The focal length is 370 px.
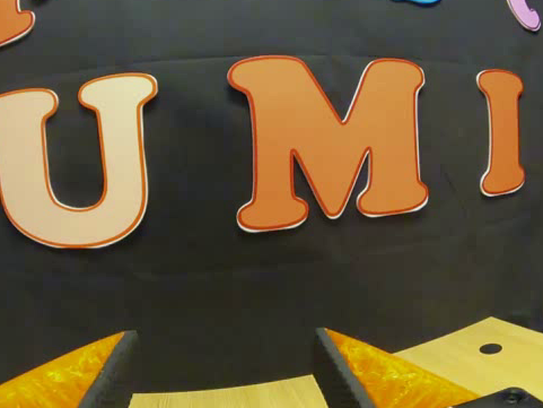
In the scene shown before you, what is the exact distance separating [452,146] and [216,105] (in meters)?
0.437

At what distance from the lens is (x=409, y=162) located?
589mm

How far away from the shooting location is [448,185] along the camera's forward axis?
2.028 feet

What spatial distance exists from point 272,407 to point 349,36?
749 mm

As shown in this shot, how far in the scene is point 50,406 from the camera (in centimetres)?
7.3

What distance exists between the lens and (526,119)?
0.616 meters

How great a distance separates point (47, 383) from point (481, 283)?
2.720 feet

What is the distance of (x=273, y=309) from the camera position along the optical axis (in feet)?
2.088

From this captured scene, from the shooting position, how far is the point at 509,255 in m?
0.701

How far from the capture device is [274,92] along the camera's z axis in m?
0.534

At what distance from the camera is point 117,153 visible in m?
0.532

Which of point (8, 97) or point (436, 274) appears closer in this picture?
point (8, 97)

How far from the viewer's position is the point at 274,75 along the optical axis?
1.738 ft

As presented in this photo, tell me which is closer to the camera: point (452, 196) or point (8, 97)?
point (8, 97)

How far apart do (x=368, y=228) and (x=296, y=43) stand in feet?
1.246

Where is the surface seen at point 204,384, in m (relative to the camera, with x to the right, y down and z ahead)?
(-0.120, 0.419, 0.632)

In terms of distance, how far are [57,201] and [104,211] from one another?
0.089m

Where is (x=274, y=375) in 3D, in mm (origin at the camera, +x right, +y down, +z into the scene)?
(19, 407, 669)

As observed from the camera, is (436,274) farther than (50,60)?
Yes

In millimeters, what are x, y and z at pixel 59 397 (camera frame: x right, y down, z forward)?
(-60, 69, 79)

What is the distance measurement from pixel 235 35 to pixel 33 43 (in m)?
0.364
